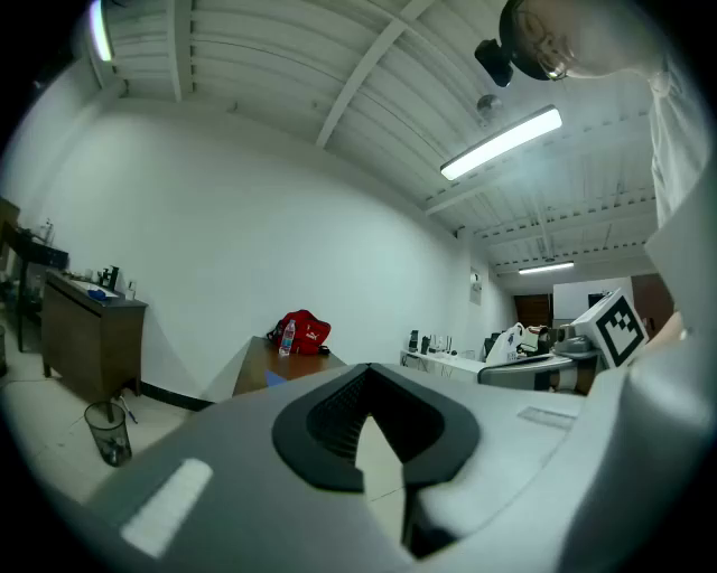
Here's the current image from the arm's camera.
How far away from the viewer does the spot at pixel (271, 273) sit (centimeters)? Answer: Maybe 122.9 centimeters.
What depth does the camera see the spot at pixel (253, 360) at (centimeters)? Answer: Close to 69.0 centimeters.
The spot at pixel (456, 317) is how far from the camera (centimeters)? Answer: Roughly 236.5 centimeters.
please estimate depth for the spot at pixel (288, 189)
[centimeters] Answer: Depth: 132.5 centimeters.
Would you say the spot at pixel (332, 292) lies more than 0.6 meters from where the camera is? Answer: Yes.
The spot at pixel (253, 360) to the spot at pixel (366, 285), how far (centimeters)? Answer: approx 117.8 centimeters
